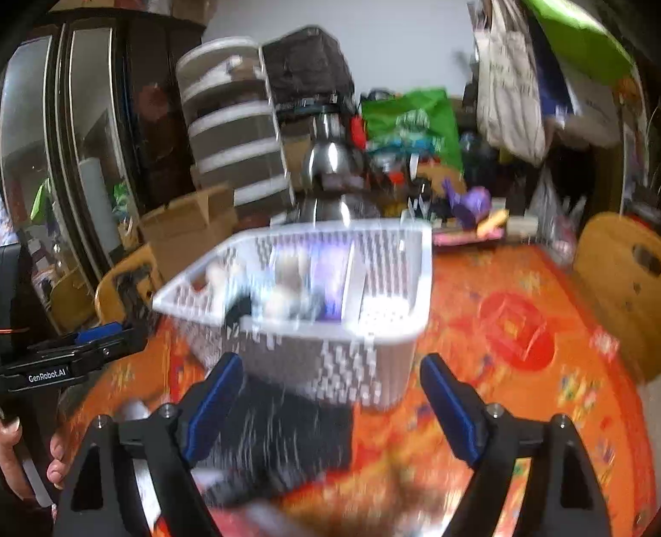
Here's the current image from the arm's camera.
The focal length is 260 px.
**Looking at this photo, what's the depth of the point at x=395, y=237? In cm, please. Roughly is fine.**
33 cm

**Which one is deeper in the image, the point at x=119, y=354 or the point at x=248, y=148?**
the point at x=248, y=148

**Can you tell how far the point at x=516, y=238 is from the camera? In cm, please. Roughly is fine.**
48 cm

